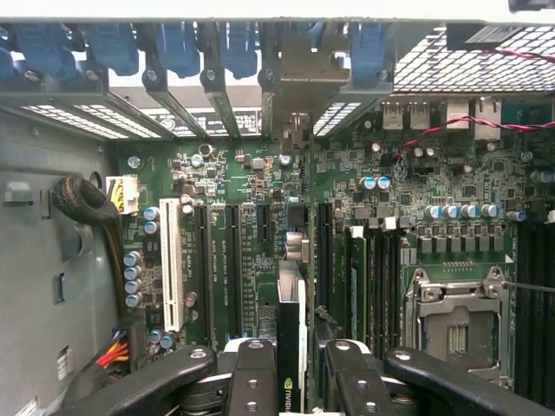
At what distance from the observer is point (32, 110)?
137 millimetres

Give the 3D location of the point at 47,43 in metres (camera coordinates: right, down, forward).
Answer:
(-0.071, -0.052, 0.105)

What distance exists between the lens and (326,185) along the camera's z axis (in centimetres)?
23.3

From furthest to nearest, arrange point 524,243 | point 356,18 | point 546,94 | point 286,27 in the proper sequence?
point 524,243 → point 546,94 → point 286,27 → point 356,18

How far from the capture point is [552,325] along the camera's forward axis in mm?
245

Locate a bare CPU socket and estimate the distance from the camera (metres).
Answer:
(454, 321), 0.240 metres

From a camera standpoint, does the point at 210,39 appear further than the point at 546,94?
No

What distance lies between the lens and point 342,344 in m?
0.111

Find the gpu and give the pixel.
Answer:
[288,315]

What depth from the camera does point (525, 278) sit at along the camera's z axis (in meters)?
0.241

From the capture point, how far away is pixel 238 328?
9.11 inches

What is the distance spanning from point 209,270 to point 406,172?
0.149 meters

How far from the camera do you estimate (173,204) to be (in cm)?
21.7

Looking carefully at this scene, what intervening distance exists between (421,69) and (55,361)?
22.6cm

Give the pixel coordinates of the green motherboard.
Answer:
(416, 191)

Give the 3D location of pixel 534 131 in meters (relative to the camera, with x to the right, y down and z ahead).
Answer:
(0.181, -0.057, 0.237)

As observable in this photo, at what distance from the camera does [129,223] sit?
8.97 inches

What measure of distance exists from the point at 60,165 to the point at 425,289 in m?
0.236

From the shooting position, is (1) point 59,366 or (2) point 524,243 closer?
(1) point 59,366
